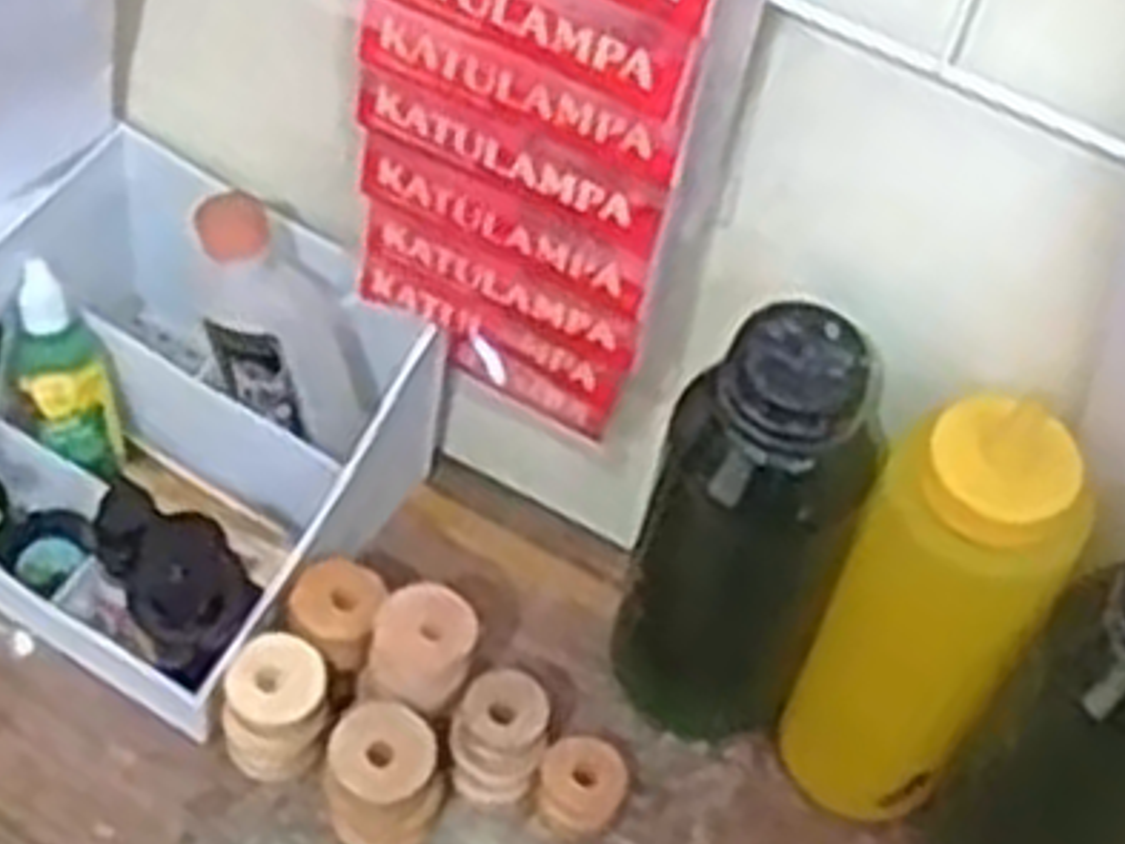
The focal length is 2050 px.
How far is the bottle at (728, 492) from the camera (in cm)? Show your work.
Edges: (823, 304), (661, 730)
Physical size ≈ 14.5 cm
Size in pixels = √((823 - 661)² + (730 - 304)²) = 456 px
Distance from the camera = focal length · physical size / size in pixels = 2050 · 14.5 / 456 = 65.2 cm
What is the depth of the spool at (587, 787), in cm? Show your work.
Edges: (579, 734), (579, 839)
Physical size ≈ 3.5 cm
Size in pixels = 839 - 734 = 105 px
Distance from the camera = focal length · physical size / size in pixels = 2050 · 3.5 / 105 = 68.3 cm
